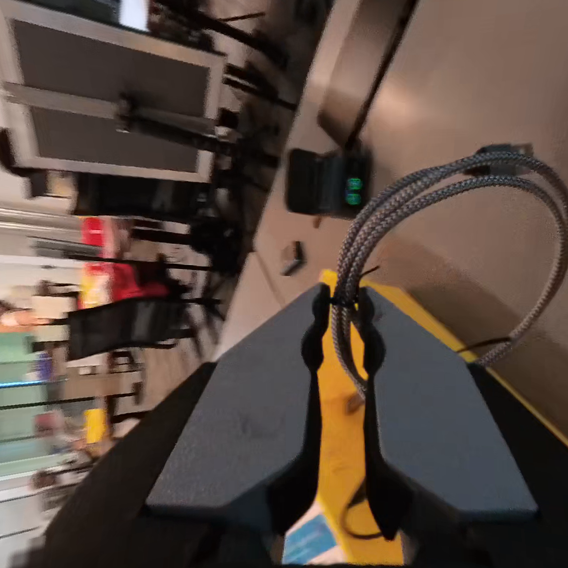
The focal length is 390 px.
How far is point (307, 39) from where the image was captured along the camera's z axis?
2058 mm

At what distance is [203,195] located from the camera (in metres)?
2.39

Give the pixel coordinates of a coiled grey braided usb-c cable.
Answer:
[552,204]

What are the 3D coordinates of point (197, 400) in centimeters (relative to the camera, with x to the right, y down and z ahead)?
(-1.8, 2.6, 8.6)

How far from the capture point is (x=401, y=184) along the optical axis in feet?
0.41

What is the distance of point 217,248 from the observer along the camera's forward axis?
291.8 centimetres

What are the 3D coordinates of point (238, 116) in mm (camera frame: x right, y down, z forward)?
(-273, -1092, 2823)

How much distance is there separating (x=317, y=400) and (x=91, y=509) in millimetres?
44

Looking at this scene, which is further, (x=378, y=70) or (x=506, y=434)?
(x=378, y=70)

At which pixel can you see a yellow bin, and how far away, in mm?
[342, 440], 454 mm

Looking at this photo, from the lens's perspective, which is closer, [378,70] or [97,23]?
[378,70]

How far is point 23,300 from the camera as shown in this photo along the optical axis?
519.0cm

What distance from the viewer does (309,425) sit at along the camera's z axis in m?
0.08

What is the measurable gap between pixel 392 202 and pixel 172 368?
15.475 ft

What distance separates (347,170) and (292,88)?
6.257 ft

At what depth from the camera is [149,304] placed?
2549 millimetres

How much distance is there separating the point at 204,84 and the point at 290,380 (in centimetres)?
74.3

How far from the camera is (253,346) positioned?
10.2 centimetres
